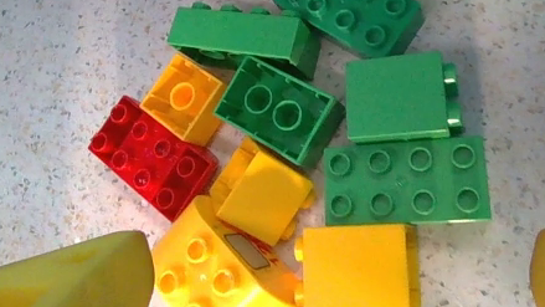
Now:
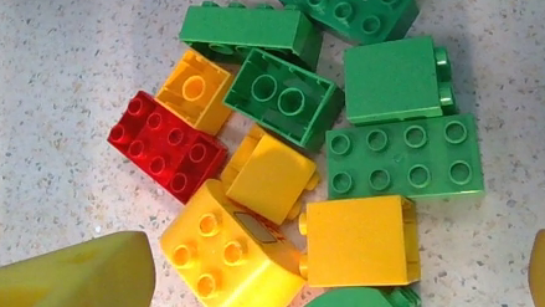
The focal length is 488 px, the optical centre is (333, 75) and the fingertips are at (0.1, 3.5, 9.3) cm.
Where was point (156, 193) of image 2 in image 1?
[141, 204]
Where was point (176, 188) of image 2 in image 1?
[162, 204]
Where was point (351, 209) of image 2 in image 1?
[351, 237]
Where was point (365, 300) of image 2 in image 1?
out of view
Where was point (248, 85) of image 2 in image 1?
[241, 95]
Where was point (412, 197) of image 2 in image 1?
[416, 222]
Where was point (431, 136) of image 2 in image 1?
[437, 159]
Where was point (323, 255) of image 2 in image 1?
[320, 285]
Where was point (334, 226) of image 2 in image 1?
[332, 255]
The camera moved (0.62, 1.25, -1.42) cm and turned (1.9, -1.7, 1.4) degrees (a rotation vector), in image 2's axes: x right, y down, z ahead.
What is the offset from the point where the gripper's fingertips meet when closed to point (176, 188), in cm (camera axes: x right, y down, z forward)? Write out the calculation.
Same point in image 1: (162, 204)
Lens distortion: small
With the camera's turn undone = (162, 204) rotated by (-1.9, 1.7, -1.4) degrees = (180, 224)
Shift in y = 224 - 188 = 36 px
Pixels from centre = 224 - 75 = 149 px
Depth = (focal length * move down - pixels from centre * move ahead) / shift = (488 * 1.25 - 149 * (-1.42)) / 36 = (610 - (-211.58)) / 36 = 821.58 / 36 = 22.8 cm
Right of the camera = (x - centre x) * depth / focal length = (176 - 333) * 22.8 / 488 = -7.3 cm
Down from the camera = (y - centre y) * depth / focal length = (188 - 75) * 22.8 / 488 = 5.3 cm
From the fingertips = (right, down, depth) - fingertips = (-7.3, 5.3, 22.8) - (0.1, 3.5, 9.3) = (-7.4, 1.8, 13.5) cm
If I closed now, would that point be between the fingertips? no
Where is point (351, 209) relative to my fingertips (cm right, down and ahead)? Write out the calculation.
Same point in image 1: (351, 237)
Lens distortion: small
With the camera's turn undone = (351, 237) rotated by (-1.9, 1.7, -1.4) degrees = (370, 255)
Shift in y = 255 - 209 = 46 px
Pixels from centre = 255 - 75 = 180 px
Depth = (focal length * move down - pixels from centre * move ahead) / shift = (488 * 1.25 - 180 * (-1.42)) / 46 = (610 - (-255.6)) / 46 = 865.6 / 46 = 18.8 cm
Right of the camera = (x - centre x) * depth / focal length = (351 - 333) * 18.8 / 488 = 0.7 cm
Down from the camera = (y - centre y) * depth / focal length = (209 - 75) * 18.8 / 488 = 5.2 cm
From the fingertips = (right, down, depth) - fingertips = (0.7, 5.2, 18.8) - (0.1, 3.5, 9.3) = (0.6, 1.7, 9.5) cm
If I closed now, would that point be between the fingertips? no
